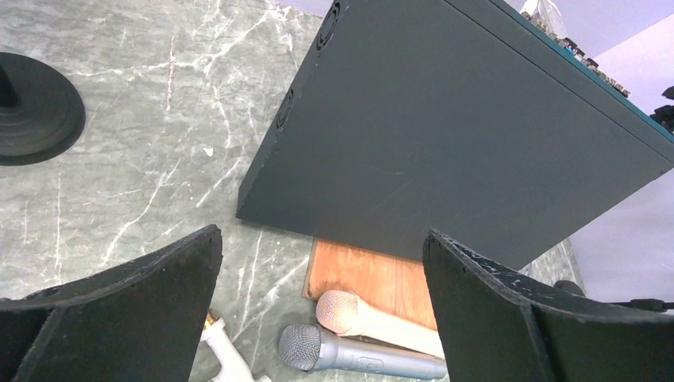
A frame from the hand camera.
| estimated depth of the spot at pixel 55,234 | 30.8 cm |
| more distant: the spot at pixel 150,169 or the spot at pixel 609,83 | the spot at pixel 150,169 |
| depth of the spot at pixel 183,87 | 41.3 cm |
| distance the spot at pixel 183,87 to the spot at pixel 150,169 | 11.3 cm |
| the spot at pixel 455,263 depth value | 11.1 cm |
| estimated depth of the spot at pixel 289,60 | 51.1 cm |
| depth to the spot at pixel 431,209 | 40.0 cm |
